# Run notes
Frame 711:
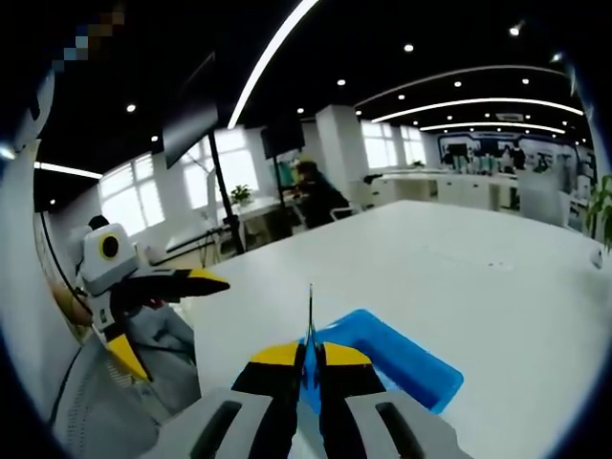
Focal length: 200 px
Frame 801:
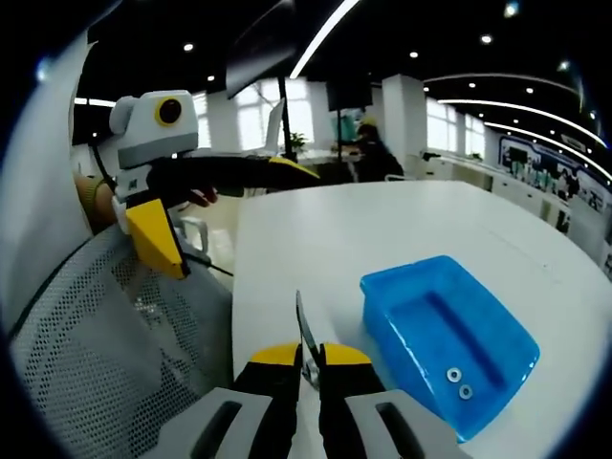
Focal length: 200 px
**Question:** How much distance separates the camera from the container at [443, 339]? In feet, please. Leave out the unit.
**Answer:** 0.5

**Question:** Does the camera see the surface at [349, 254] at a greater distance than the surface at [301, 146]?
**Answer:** No.

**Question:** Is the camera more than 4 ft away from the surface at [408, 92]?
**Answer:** Yes.

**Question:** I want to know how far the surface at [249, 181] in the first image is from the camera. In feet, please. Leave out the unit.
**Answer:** 13.4

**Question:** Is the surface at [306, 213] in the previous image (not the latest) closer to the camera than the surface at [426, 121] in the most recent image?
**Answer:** Yes.

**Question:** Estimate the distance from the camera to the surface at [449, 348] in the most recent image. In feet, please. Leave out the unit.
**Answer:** 0.5

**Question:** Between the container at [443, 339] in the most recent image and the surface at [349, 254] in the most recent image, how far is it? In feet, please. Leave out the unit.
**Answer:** 0.6

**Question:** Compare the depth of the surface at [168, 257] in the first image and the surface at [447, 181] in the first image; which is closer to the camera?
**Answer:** surface at [447, 181] in the first image

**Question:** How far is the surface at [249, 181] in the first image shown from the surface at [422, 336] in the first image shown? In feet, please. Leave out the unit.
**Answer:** 14.3

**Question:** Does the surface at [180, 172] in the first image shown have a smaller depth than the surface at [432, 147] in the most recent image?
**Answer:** Yes.

